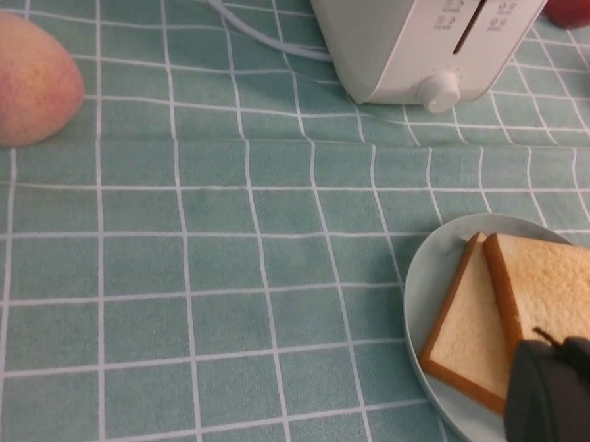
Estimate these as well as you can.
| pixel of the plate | <428, 283> |
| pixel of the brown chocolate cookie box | brown chocolate cookie box not found |
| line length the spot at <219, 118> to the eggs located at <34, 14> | not in view |
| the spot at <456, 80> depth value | 44 centimeters |
